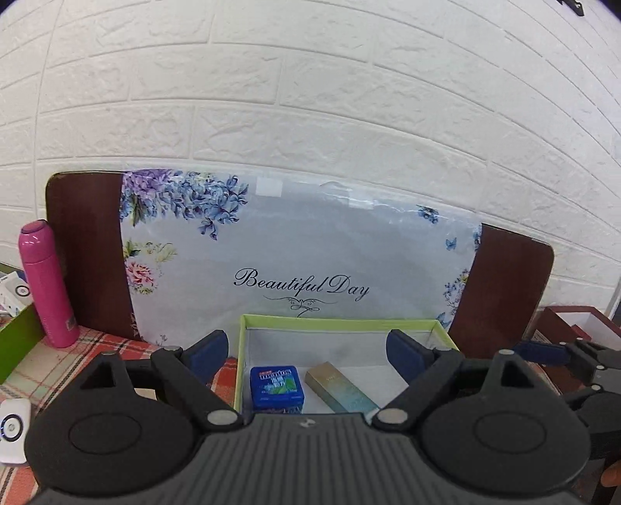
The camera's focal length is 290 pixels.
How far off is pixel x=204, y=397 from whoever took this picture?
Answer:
6.8 centimetres
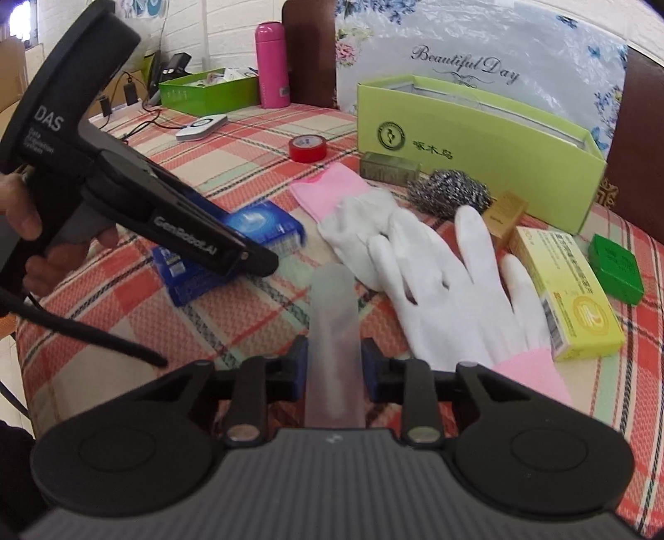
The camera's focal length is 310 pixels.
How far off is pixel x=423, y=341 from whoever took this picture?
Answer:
15.6 centimetres
